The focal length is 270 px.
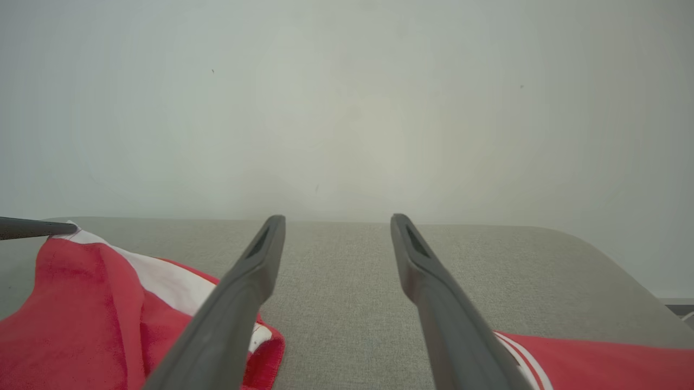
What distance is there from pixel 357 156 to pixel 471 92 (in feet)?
0.650

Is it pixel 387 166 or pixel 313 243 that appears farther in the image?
pixel 387 166

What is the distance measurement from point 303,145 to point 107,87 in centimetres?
37.0

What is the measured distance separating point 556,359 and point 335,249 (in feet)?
0.689

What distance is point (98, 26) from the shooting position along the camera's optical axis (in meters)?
0.420

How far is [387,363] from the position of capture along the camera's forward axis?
0.658ft

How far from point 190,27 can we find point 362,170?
0.358m

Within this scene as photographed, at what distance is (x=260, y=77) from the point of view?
429mm

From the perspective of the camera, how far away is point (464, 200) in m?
0.449

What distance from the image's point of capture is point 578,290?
27.6 cm

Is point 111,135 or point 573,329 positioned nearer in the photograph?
point 573,329

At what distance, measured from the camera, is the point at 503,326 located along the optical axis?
0.231 m

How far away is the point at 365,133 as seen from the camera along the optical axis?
0.445m

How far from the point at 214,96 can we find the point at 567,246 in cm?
57.7

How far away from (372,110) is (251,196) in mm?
278

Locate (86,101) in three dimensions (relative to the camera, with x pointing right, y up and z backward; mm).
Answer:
(-481, 171, -474)

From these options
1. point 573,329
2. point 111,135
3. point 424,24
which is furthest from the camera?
point 111,135

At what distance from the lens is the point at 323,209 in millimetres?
505

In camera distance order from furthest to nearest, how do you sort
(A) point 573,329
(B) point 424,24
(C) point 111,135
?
(C) point 111,135
(B) point 424,24
(A) point 573,329

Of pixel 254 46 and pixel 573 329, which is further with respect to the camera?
pixel 254 46

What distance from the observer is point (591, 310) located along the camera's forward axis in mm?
253

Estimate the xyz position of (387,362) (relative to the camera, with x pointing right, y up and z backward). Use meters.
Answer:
(0.032, -0.129, -0.201)

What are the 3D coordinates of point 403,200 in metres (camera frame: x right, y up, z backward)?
(0.104, -0.012, -0.478)
